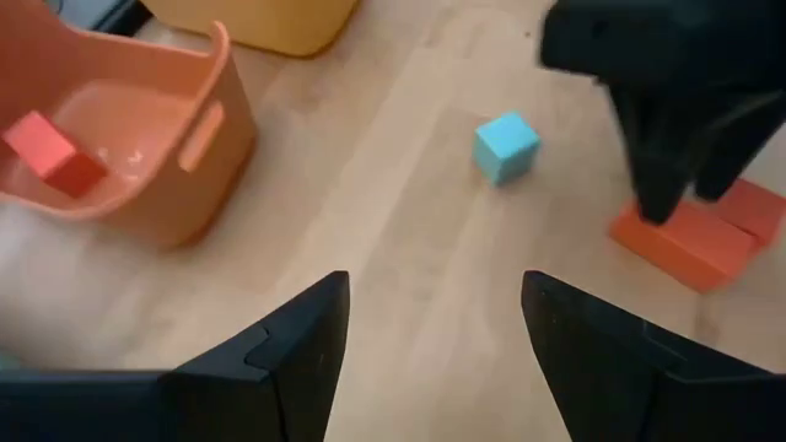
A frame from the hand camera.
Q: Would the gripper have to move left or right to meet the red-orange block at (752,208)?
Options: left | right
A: right
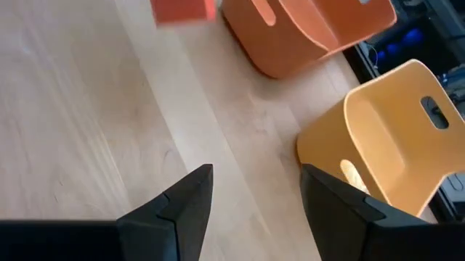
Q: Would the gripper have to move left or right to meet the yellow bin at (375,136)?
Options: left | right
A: right
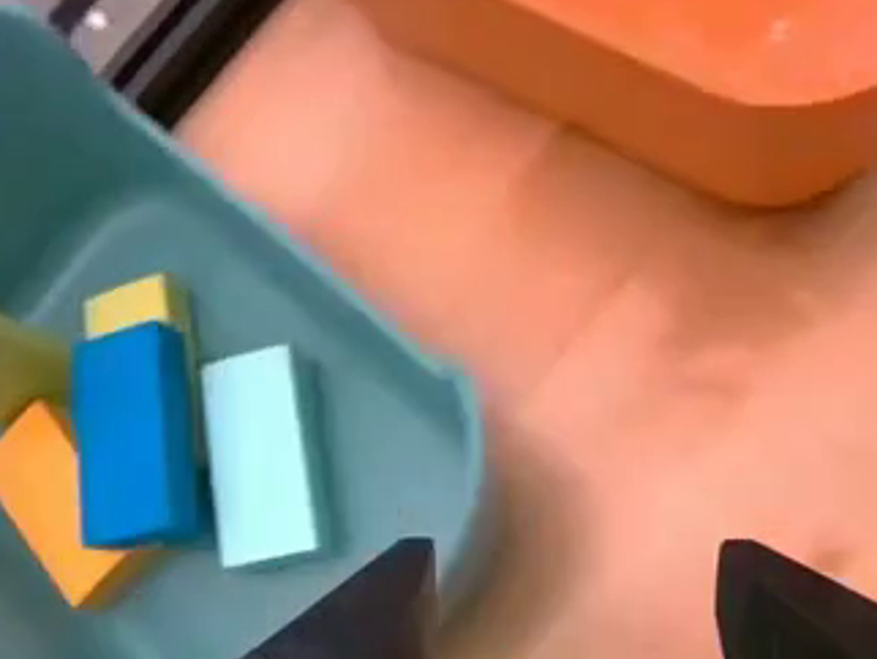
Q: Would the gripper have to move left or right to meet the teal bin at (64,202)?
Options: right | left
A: left
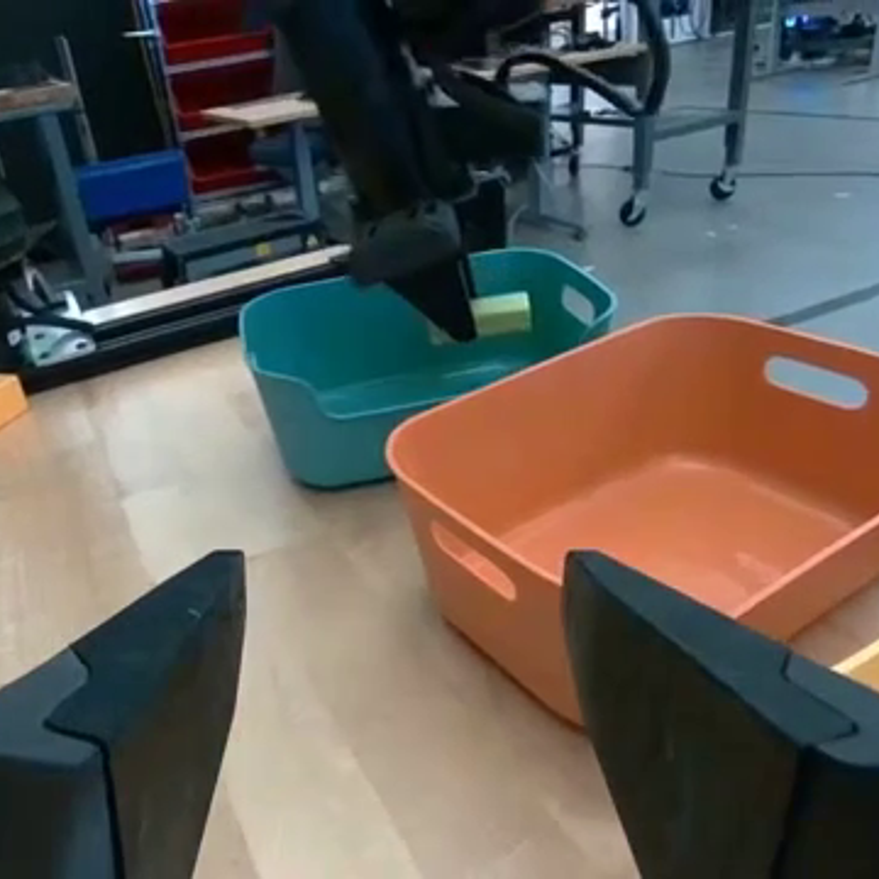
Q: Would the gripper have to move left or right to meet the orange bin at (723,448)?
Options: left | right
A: right
